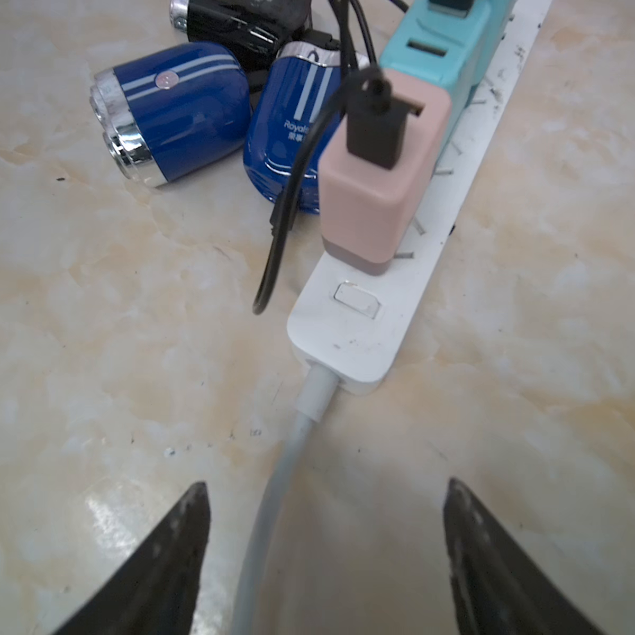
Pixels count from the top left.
Sideways distance, fingertips to the pink adapter?

right by 0.4 in

Sideways distance, fingertips to the black USB plug?

right by 0.4 in

Sideways distance, fingertips to the blue shaver?

left by 0.7 in

How much should the hand move in the plane at right angles to the fingers to point right at the white power strip?

right by 0.3 in and up by 0.9 in

Would moving the gripper 0.6 in in its pointing direction leave it still before the black USB plug? (yes/no)

yes

